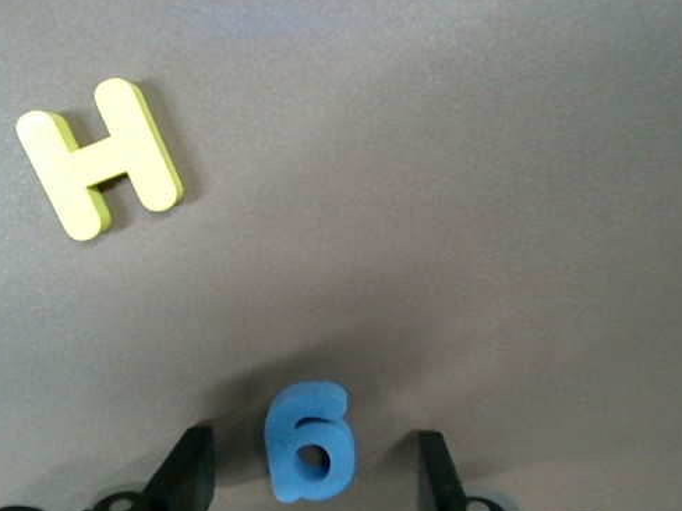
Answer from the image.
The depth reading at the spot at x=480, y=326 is 144 millimetres.
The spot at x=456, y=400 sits 148 millimetres from the camera.
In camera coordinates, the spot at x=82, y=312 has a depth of 142 millimetres.
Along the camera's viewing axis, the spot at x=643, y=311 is 143 millimetres out.
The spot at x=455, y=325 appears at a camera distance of 143 millimetres.
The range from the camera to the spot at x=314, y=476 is 148 millimetres.
